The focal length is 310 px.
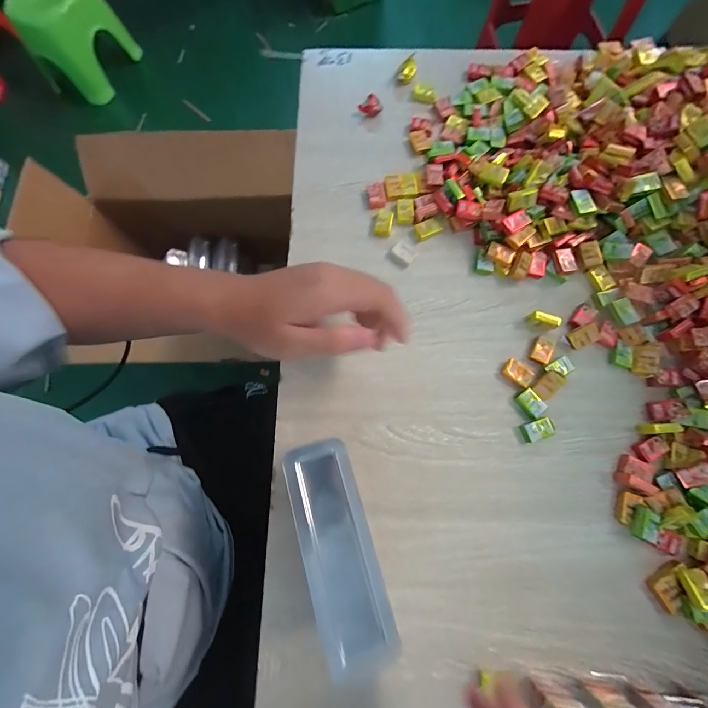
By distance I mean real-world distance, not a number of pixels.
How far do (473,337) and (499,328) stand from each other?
0.029 metres

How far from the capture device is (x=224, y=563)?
402mm

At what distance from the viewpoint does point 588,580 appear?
0.266 metres

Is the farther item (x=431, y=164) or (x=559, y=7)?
(x=559, y=7)

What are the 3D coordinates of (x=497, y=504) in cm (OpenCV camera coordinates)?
(12.7, 13.3, 27.9)

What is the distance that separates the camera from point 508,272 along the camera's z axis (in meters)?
0.323

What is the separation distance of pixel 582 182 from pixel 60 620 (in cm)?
52.4

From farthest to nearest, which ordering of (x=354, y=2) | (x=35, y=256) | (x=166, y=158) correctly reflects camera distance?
(x=354, y=2)
(x=166, y=158)
(x=35, y=256)

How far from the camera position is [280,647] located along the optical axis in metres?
0.254

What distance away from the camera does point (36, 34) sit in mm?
976

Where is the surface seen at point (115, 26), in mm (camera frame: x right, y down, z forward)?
(-847, -1162, 1117)

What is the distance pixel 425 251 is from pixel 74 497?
1.181 ft

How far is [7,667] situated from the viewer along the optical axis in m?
0.162

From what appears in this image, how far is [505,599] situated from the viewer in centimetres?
26.3

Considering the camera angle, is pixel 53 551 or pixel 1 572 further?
pixel 53 551

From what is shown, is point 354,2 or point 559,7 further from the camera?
point 354,2

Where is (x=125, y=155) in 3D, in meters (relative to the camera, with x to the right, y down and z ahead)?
(-0.526, -0.458, 0.726)

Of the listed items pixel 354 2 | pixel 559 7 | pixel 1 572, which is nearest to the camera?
pixel 1 572

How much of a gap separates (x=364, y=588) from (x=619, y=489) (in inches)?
9.53

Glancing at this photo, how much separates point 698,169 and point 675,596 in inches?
14.79

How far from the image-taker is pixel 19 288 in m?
0.244

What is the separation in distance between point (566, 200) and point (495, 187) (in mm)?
66

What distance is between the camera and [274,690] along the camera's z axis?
0.244 metres
